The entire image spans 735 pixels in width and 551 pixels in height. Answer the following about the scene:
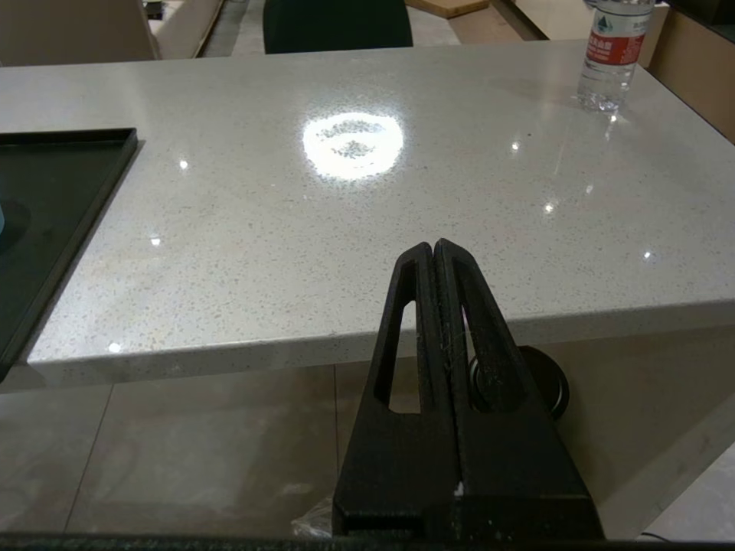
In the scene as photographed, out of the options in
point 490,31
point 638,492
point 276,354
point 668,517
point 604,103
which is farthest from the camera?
point 490,31

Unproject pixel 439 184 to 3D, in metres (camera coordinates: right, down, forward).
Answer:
(0.079, -0.097, 0.526)

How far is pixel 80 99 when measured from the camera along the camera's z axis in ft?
2.290

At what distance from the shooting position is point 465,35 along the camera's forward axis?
301.5 centimetres

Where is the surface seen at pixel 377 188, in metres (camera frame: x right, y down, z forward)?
(0.012, -0.092, 0.524)

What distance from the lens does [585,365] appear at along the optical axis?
0.910 metres

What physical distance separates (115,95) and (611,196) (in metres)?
0.662

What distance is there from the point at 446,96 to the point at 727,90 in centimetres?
207.2

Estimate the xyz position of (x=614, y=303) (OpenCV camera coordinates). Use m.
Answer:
(0.206, 0.023, 0.397)

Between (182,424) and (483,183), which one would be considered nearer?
(483,183)

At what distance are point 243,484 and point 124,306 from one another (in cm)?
90.5

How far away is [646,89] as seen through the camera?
2.248 ft

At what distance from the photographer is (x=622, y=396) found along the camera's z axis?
78.3cm

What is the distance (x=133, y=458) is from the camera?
4.062 feet

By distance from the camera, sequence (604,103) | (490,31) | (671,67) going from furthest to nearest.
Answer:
(490,31) → (671,67) → (604,103)

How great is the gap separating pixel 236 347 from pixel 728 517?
48.10 inches

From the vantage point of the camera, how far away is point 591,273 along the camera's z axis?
1.389 feet

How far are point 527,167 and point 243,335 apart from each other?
362 mm

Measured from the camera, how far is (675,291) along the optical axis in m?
0.404

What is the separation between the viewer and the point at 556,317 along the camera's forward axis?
0.391 m

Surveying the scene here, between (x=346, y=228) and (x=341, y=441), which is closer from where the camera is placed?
(x=346, y=228)

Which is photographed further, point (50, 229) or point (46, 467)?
point (46, 467)

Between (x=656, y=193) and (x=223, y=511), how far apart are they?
3.581ft
